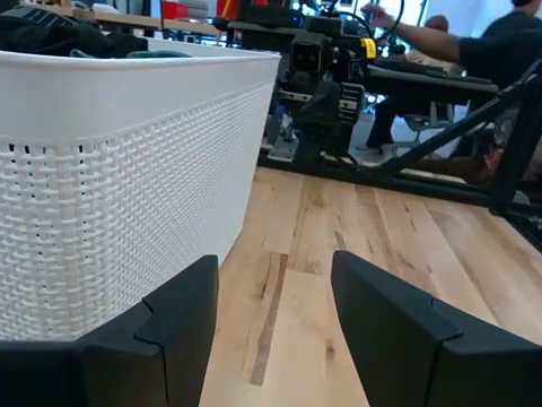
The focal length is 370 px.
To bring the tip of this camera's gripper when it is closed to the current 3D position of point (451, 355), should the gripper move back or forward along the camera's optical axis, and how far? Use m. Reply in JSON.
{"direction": "back", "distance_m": 0.053}

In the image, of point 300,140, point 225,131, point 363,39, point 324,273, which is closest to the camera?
point 225,131

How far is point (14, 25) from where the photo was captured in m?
0.33

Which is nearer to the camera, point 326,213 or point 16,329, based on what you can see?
point 16,329

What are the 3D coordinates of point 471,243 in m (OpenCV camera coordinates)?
(0.291, 0.059, 0.550)

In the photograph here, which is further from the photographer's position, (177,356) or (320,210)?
(320,210)

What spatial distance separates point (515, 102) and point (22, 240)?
778mm

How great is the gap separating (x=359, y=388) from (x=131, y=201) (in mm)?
238

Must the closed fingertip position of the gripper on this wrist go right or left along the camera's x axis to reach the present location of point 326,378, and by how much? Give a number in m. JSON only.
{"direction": "right", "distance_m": 0.042}

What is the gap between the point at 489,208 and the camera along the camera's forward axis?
2.332 ft

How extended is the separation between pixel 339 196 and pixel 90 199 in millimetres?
556

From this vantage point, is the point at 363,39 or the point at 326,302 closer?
the point at 326,302

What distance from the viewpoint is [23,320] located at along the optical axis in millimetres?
143

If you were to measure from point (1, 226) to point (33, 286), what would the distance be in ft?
0.09

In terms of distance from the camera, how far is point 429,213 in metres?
0.64

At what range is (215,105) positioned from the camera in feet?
0.70

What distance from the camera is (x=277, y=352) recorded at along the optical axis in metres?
0.31

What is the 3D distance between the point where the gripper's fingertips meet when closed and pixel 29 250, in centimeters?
9.2

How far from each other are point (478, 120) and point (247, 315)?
0.59m

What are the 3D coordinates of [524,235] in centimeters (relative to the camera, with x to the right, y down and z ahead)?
(40.2, 5.2, 60.6)

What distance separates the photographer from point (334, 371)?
30.1 cm

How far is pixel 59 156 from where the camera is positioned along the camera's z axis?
11.2 cm

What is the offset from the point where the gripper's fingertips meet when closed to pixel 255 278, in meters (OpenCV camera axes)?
(-0.019, 0.062, 0.288)

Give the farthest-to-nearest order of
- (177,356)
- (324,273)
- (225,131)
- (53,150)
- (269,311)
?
(324,273)
(269,311)
(225,131)
(53,150)
(177,356)

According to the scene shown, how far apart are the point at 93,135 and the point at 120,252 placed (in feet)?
0.19

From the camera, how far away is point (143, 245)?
0.18 meters

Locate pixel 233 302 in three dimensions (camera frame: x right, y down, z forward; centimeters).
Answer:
(-3.7, 9.7, 35.7)
